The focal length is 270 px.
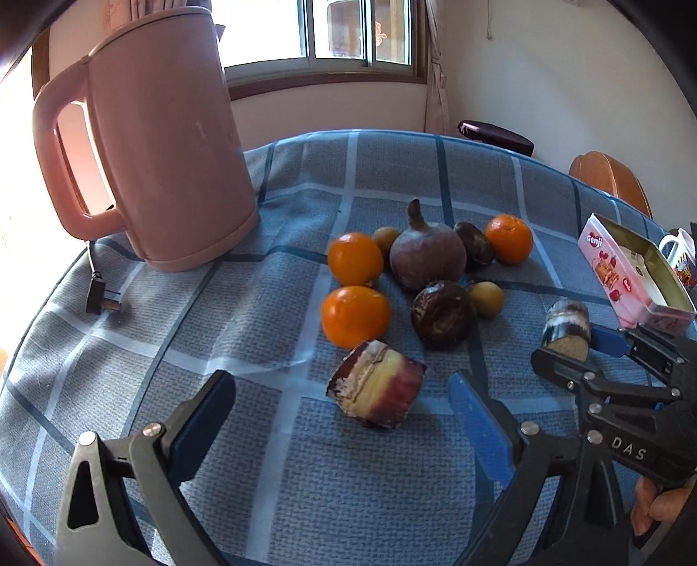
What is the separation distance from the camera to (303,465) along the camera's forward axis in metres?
0.11

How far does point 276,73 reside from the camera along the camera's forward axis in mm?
816

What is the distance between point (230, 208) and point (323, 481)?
21.8 cm

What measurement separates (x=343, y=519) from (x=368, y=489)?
1.9 cm

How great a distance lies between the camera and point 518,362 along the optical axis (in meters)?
0.14

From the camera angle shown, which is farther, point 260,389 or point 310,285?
point 310,285

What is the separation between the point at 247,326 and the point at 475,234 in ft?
0.59

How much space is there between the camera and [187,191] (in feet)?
0.58

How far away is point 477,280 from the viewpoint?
7.59 inches

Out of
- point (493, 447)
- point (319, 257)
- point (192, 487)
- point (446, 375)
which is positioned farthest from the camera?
point (319, 257)

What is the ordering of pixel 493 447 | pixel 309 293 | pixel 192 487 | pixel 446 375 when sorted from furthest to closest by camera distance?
pixel 309 293, pixel 446 375, pixel 192 487, pixel 493 447

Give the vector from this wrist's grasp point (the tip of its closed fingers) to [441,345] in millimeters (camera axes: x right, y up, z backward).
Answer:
(59, 7, -16)

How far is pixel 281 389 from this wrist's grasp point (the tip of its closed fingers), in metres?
0.03

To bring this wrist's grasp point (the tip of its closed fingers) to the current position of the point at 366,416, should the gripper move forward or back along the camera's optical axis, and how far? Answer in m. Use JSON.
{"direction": "back", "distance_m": 0.021}

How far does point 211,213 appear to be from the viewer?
200 mm

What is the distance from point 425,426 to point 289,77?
1.27 metres

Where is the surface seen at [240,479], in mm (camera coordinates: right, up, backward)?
(-48, -87, -100)

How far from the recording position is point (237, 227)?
0.23m

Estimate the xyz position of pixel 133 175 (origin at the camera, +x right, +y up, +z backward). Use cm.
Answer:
(-16.1, 9.6, -14.4)

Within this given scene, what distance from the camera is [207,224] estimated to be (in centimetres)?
20.1

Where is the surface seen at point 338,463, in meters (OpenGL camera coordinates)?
(-0.001, -0.078, -0.109)

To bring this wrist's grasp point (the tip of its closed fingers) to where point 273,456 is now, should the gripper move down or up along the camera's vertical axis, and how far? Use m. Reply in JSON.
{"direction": "down", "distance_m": 0.042}

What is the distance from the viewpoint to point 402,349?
0.506 ft

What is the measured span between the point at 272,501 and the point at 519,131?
8.706 feet

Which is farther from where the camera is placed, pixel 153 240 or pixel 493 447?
pixel 153 240

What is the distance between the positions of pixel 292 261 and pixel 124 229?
166 millimetres

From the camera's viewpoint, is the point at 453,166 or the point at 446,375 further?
the point at 453,166
